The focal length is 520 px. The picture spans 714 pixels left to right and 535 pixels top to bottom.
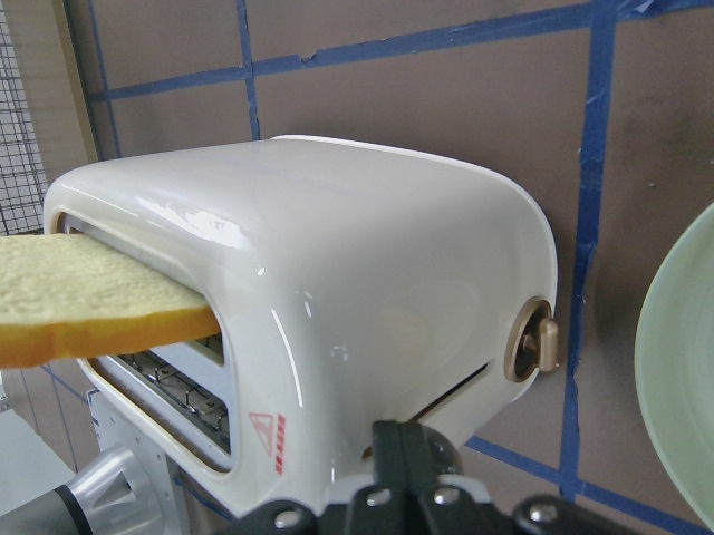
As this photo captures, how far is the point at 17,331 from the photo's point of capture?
0.152 m

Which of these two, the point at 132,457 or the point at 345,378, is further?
the point at 132,457

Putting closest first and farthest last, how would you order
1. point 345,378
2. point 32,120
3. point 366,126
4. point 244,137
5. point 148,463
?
1. point 345,378
2. point 366,126
3. point 244,137
4. point 32,120
5. point 148,463

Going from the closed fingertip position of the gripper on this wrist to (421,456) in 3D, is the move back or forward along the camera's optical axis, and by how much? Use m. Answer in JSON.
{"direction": "back", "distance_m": 0.026}

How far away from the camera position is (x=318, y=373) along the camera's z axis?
15.4 centimetres

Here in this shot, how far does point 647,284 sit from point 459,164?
105 mm

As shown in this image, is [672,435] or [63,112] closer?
[672,435]

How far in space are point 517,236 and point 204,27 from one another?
0.307 metres

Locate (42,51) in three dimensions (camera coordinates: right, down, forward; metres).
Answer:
(-0.351, -0.232, 0.560)

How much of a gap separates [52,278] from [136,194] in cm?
4.3

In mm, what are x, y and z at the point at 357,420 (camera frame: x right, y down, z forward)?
(-2, 49, 161)

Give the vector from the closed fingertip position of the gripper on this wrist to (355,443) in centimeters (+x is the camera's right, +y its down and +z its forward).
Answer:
(-1.3, -0.4, 0.2)

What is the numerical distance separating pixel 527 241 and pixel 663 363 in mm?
76

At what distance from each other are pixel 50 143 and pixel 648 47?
2.134 ft

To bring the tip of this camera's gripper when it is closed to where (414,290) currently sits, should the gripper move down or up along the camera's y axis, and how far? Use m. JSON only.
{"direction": "up", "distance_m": 0.051}

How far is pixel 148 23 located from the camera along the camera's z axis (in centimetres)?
44.6

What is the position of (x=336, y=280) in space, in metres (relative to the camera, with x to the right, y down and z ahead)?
(-0.009, 0.005, 0.161)

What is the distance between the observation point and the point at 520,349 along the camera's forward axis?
9.03 inches

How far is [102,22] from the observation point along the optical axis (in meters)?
0.499

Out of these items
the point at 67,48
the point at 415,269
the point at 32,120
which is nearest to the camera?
the point at 415,269

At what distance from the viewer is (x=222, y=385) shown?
191mm

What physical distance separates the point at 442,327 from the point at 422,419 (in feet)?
0.112

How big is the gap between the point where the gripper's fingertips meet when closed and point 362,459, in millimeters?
12

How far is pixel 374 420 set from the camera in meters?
0.157

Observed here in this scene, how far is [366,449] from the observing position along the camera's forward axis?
16.6 centimetres

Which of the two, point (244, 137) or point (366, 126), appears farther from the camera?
point (244, 137)

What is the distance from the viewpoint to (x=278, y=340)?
0.155m
